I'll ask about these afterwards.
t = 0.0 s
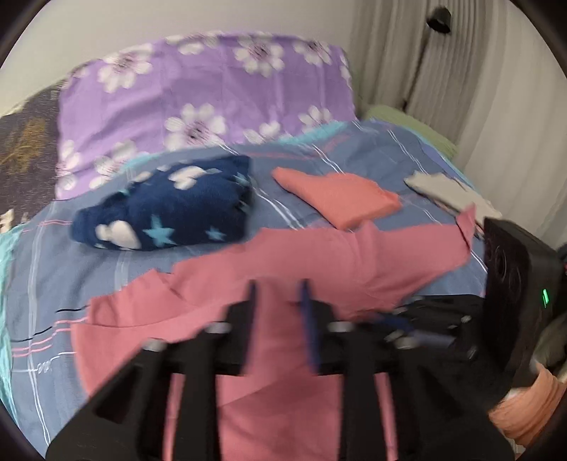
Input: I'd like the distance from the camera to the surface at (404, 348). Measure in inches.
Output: It's 2.4 inches away.
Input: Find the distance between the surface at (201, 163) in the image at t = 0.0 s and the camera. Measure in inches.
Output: Around 15.2 inches.
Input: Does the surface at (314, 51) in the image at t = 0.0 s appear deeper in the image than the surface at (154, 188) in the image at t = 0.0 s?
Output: Yes
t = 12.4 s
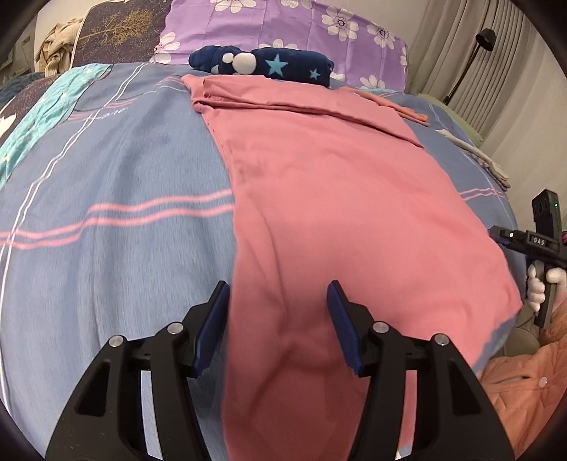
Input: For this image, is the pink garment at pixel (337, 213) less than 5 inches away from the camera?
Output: No
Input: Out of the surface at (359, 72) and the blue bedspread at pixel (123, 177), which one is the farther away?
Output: The surface at (359, 72), I'd say.
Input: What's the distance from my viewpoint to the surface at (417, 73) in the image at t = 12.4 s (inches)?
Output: The depth is 43.3 inches.
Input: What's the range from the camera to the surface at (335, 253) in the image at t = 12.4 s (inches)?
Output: The camera is 5.6 inches from the surface at (335, 253) in the image at t = 12.4 s.
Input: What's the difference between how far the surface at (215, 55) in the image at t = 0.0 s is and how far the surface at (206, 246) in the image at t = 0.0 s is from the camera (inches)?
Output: It's 13.1 inches farther away.
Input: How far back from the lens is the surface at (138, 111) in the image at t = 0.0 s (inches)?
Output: The surface at (138, 111) in the image at t = 0.0 s sits about 23.3 inches away.
